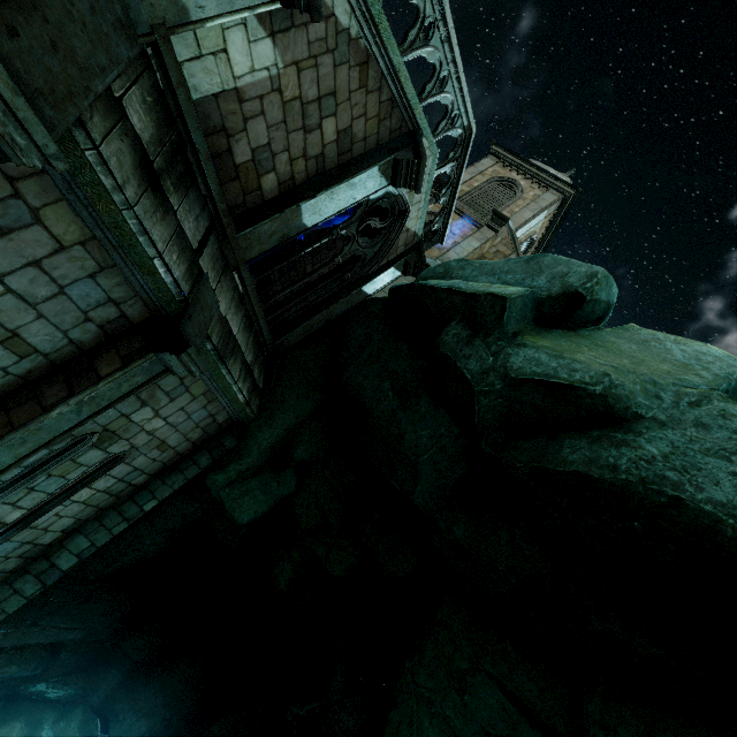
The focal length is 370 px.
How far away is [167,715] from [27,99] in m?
17.4

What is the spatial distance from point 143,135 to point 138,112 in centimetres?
20

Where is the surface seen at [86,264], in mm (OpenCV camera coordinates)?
(-3128, -1158, 4094)

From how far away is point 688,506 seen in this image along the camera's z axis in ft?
13.2

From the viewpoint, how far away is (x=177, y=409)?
22.6 feet

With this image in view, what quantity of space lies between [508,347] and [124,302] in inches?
220

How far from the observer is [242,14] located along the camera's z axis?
402cm

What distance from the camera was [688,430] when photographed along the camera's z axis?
4586 mm

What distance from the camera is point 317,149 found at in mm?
6379

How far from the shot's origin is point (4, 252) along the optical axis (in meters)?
3.52

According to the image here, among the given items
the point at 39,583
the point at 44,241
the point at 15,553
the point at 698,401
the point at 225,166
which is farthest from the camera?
the point at 39,583

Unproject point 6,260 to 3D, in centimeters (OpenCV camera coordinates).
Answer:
(-351, -104, 357)

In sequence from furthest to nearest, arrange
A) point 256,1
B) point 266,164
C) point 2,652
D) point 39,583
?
1. point 2,652
2. point 39,583
3. point 266,164
4. point 256,1

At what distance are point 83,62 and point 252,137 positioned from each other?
2687 millimetres

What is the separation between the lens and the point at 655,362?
18.7 feet

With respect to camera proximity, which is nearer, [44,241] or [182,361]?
[44,241]

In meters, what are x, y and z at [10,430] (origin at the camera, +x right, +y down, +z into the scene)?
(-4.09, 0.71, 4.22)

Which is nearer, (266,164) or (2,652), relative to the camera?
(266,164)

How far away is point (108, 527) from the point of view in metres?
7.52

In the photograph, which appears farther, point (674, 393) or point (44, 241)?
point (674, 393)

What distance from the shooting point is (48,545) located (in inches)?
275

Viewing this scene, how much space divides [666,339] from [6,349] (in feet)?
30.9

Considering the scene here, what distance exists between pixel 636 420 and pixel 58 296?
7257 millimetres
